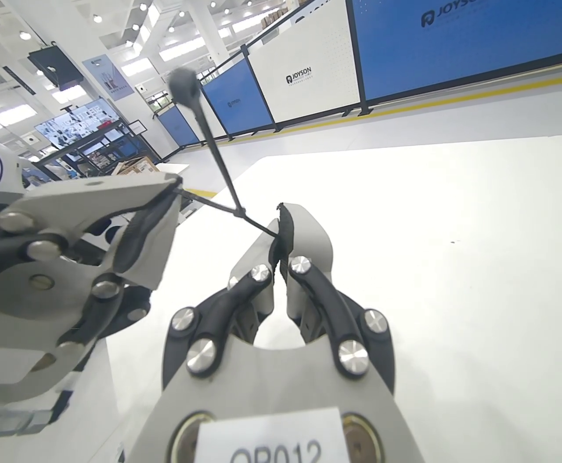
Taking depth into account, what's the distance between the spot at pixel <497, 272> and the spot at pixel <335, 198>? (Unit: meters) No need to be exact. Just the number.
0.23
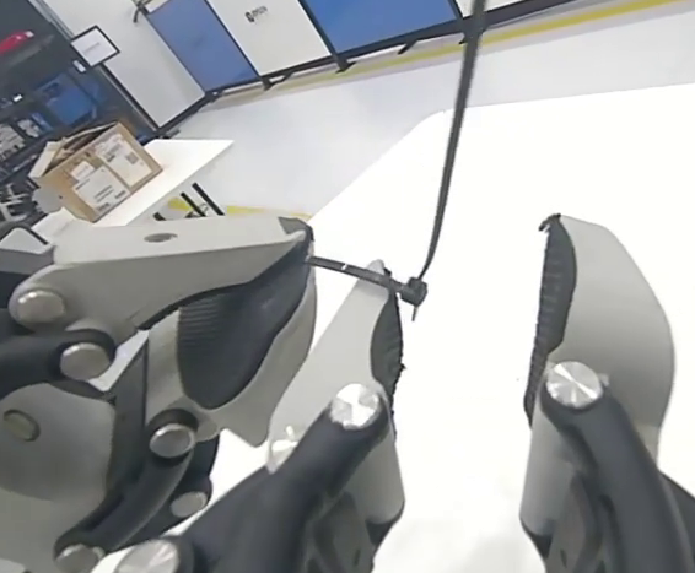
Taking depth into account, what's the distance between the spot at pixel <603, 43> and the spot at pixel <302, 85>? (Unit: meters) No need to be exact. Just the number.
2.23
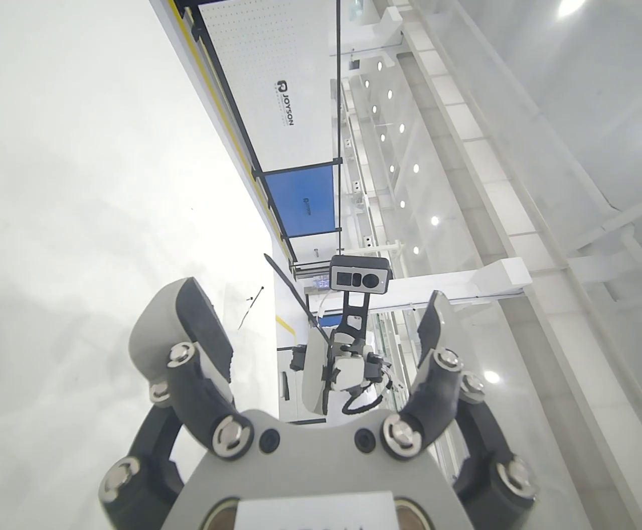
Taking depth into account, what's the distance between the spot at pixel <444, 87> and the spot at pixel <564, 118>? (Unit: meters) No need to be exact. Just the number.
2.03
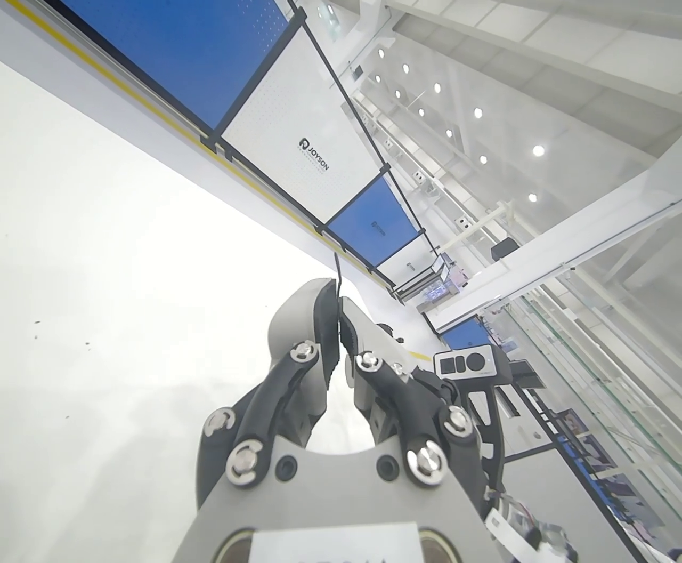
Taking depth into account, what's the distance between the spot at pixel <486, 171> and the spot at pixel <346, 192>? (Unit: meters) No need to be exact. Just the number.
3.30
